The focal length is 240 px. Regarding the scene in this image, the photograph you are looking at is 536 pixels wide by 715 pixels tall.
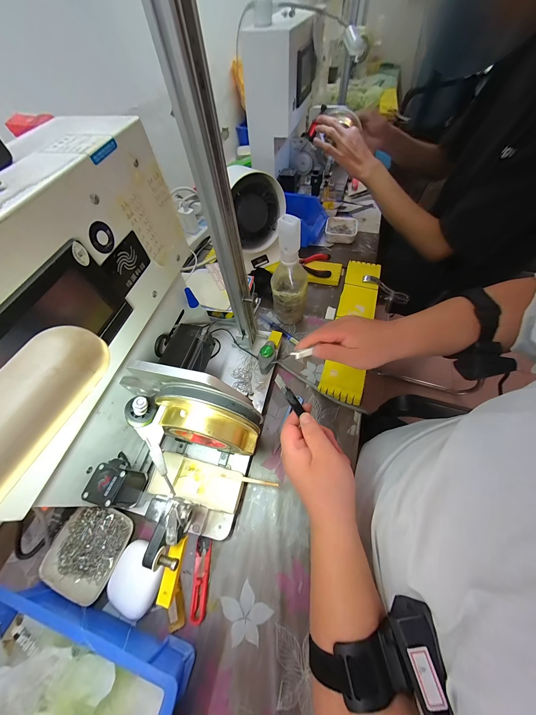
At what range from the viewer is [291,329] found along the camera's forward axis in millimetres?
519

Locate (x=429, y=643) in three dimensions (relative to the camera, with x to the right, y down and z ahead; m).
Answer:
(0.128, 0.227, 0.194)

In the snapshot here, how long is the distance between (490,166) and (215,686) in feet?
3.141

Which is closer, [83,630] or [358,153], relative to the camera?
[83,630]

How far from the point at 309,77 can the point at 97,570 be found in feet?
3.553

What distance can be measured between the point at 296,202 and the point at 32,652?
906 millimetres

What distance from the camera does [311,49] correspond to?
548 mm

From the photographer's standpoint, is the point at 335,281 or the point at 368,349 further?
the point at 335,281

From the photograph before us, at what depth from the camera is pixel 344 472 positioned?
249mm

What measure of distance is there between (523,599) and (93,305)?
0.394 metres

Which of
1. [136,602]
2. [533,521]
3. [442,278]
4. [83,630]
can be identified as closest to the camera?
[533,521]

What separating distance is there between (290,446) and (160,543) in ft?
0.519

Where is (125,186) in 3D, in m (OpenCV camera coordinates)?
(-0.139, -0.167, 0.237)

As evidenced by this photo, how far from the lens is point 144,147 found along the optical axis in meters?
0.252

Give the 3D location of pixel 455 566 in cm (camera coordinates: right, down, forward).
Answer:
(15.6, 17.4, 20.2)

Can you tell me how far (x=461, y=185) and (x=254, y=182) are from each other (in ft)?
1.594

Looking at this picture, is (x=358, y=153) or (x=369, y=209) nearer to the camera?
(x=358, y=153)

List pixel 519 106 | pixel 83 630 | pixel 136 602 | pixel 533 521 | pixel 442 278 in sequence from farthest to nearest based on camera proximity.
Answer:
pixel 442 278 > pixel 519 106 > pixel 136 602 > pixel 83 630 > pixel 533 521

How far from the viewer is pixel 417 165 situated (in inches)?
29.05

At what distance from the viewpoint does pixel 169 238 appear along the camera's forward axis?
31.5 cm

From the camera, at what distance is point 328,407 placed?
426 mm

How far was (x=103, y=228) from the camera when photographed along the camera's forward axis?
0.223m

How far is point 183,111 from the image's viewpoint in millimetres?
193
